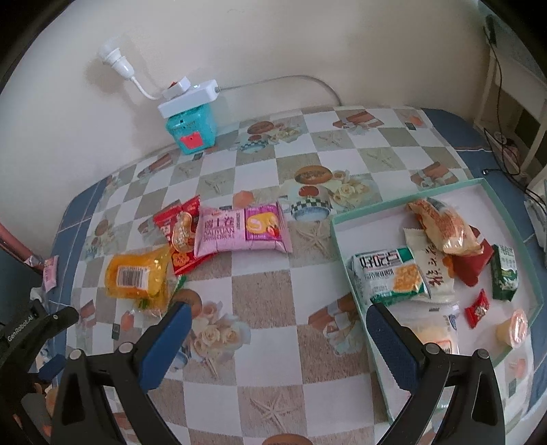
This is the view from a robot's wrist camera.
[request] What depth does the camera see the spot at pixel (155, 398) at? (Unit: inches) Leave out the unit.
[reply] 7
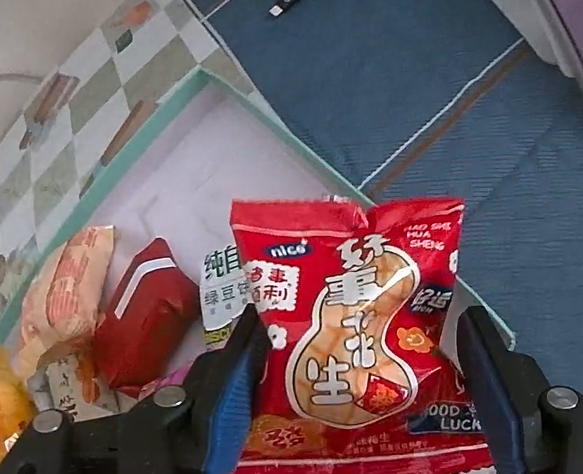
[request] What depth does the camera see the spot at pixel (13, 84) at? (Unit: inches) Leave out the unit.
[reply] 16
